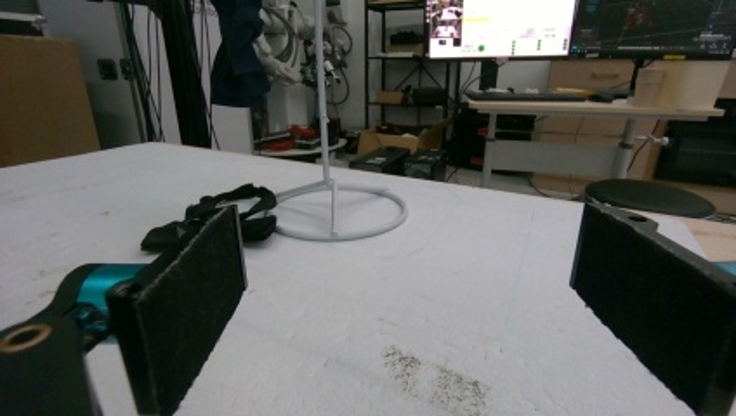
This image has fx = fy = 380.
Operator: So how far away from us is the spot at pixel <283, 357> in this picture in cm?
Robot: 18.7
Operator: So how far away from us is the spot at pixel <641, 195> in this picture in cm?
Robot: 108.8
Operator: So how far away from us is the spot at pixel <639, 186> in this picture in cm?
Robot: 115.3
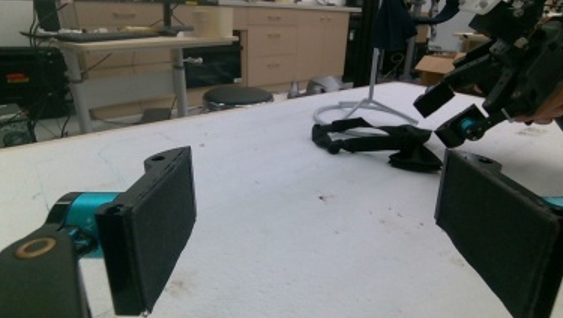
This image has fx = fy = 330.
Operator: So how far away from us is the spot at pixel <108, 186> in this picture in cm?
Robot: 26.5
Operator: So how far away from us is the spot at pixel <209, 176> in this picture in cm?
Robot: 28.6
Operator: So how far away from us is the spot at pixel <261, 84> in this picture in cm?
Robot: 312.2
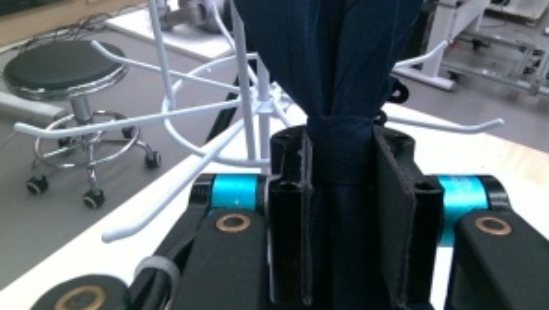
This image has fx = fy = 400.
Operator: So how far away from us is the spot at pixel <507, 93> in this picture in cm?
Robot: 197.0
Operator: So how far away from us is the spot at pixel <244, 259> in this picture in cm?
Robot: 6.2
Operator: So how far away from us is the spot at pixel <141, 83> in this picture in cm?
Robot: 194.5
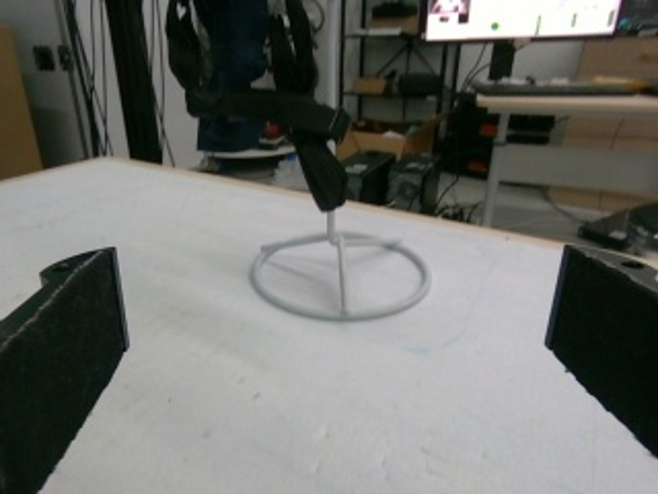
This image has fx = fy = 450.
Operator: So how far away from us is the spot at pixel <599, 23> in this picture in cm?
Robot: 148.4
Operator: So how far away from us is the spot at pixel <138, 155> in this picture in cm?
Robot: 141.8
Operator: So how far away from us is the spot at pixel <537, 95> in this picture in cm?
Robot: 138.8
